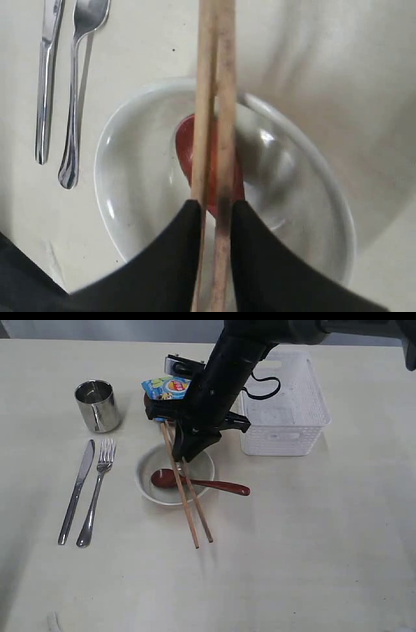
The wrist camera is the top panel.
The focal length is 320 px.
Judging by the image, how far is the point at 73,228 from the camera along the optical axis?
0.981 ft

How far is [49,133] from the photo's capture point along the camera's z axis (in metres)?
0.267

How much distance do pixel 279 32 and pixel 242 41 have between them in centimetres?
1.9

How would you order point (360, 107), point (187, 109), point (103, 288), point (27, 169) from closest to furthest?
point (103, 288) < point (360, 107) < point (187, 109) < point (27, 169)

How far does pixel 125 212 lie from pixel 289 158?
9.6 cm

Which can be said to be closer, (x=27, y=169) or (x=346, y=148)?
(x=346, y=148)

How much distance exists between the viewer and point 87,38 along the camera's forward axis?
0.212 meters

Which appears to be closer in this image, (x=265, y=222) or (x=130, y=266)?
(x=130, y=266)

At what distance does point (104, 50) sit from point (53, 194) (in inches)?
6.18

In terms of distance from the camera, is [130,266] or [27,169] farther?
[27,169]

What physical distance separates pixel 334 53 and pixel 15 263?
413mm

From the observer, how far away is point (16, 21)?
0.241 meters

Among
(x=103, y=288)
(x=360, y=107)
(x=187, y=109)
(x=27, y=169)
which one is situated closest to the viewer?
(x=103, y=288)

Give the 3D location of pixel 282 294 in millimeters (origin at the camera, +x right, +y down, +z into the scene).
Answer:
(14, 28, 60)

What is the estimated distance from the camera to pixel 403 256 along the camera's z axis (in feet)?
0.529

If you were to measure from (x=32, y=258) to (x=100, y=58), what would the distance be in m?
0.268

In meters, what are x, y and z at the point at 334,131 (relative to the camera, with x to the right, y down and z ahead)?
(0.062, -0.005, 0.157)

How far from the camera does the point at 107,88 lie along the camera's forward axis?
0.718ft

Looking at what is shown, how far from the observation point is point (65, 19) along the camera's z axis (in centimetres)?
21.6

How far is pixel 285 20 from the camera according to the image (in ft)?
0.494

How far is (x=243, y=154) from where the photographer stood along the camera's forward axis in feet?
0.597

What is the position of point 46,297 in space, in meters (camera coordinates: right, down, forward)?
(-0.198, 0.190, 0.397)

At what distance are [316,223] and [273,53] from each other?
8.7 cm
